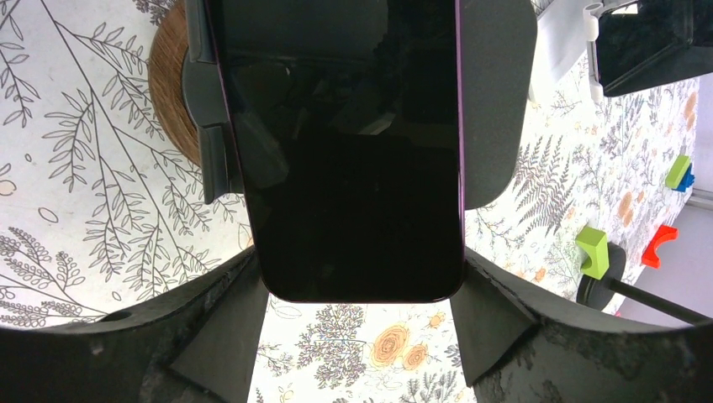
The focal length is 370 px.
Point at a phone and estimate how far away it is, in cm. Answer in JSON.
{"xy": [340, 67], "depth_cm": 9.5}
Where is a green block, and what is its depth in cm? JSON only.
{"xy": [590, 239], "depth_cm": 44.6}
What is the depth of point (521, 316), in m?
0.078
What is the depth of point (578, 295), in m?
0.513
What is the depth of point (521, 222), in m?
0.366
